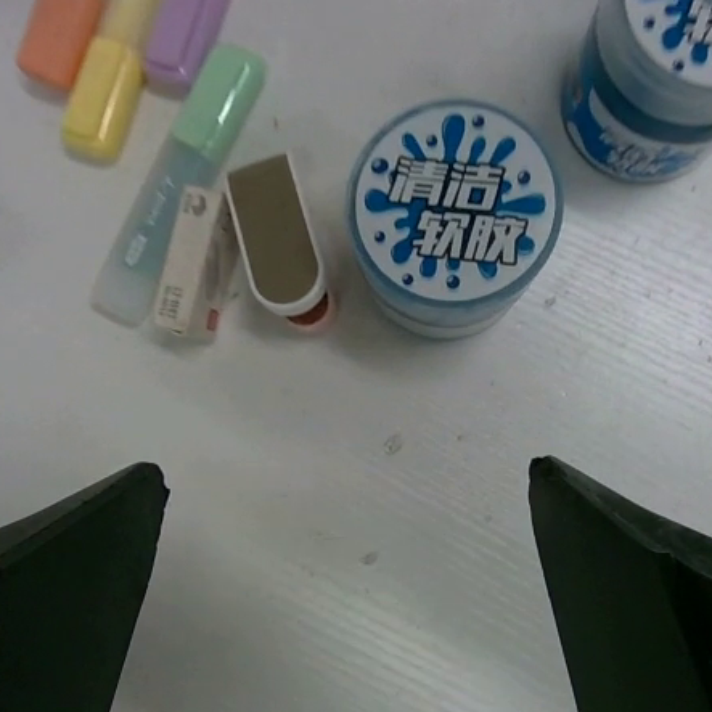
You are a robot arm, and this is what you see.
If the green highlighter @ (230, 81) and the round blue cleaning-gel jar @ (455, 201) swapped places, on which side of the green highlighter @ (230, 81) would the round blue cleaning-gel jar then be in the image, left or right? Answer in JSON.
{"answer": "left"}
Sweeping a sheet leftward across the whole view, which ends up covered first: the round blue cleaning-gel jar or the green highlighter @ (230, 81)? Answer in JSON.
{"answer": "the round blue cleaning-gel jar"}
